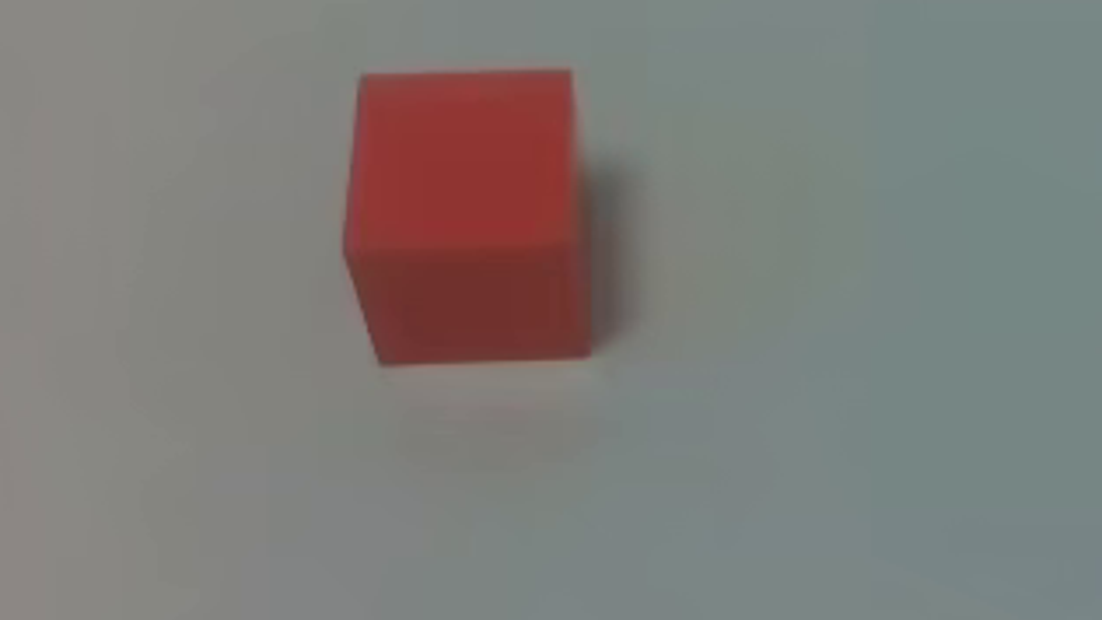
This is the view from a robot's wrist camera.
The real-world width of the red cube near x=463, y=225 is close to 41 millimetres.
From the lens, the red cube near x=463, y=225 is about 380 millimetres away.
